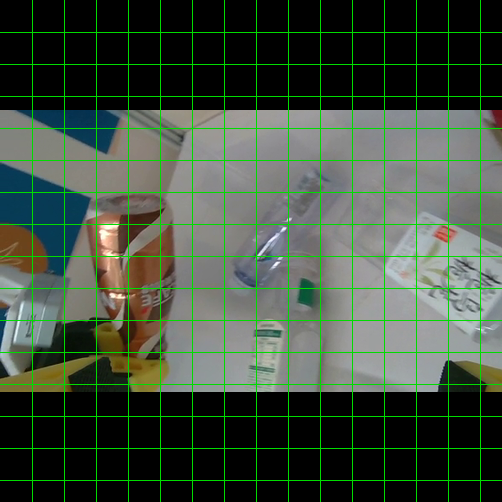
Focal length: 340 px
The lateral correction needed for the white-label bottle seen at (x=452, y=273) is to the right.
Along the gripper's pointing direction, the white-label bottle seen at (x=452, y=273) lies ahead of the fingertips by 13 cm.
